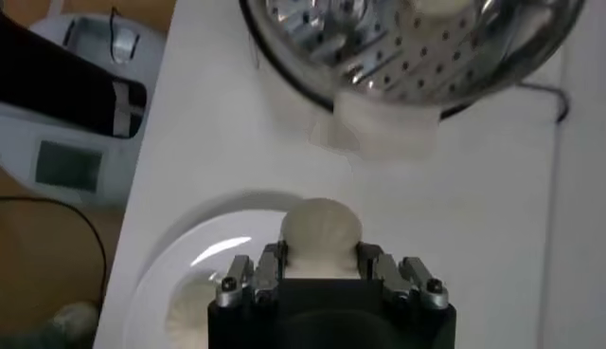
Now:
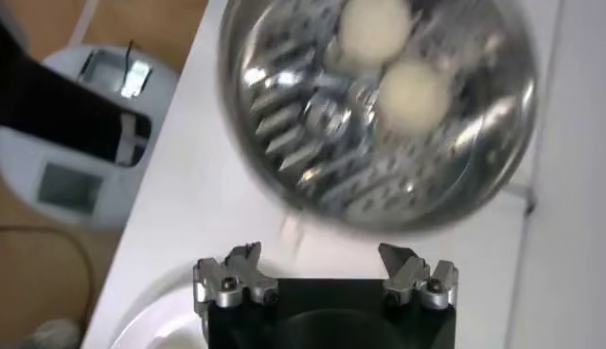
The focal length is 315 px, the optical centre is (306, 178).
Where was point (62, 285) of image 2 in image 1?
[74, 270]
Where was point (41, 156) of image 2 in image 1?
[35, 135]
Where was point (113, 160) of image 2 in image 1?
[110, 133]
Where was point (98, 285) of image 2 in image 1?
[111, 266]
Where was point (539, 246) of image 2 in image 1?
[573, 153]
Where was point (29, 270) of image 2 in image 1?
[39, 258]
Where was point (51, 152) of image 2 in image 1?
[45, 130]
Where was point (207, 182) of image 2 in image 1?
[218, 114]
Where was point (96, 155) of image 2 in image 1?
[92, 129]
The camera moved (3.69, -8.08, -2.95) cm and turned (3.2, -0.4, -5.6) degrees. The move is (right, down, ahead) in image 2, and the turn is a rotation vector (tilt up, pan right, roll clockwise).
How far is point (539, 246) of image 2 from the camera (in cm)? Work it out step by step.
In image 1: (573, 153)
Lens distortion: small
Corrected for the turn = (573, 153) rotated by (-3.2, 0.4, 5.6) degrees = (577, 197)
Shift in y = 197 - 246 = -49 px
Pixels from centre = 197 - 178 = 19 px
Depth = (focal length · move down - pixels from centre · move ahead) / shift = (315 · (-8.08) - 19 · (-2.95)) / (-49) = (-2545.2 - (-56.05)) / (-49) = -2489.15 / (-49) = 50.8 cm
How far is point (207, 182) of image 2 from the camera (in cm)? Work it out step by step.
In image 1: (218, 114)
Lens distortion: small
Corrected for the turn = (218, 114) rotated by (-3.2, 0.4, 5.6) degrees = (227, 124)
Shift in y = 124 - 182 = -58 px
Pixels from centre = 124 - 178 = -54 px
Depth = (focal length · move down - pixels from centre · move ahead) / shift = (315 · (-8.08) - (-54) · (-2.95)) / (-58) = (-2545.2 - 159.3) / (-58) = -2704.5 / (-58) = 46.6 cm
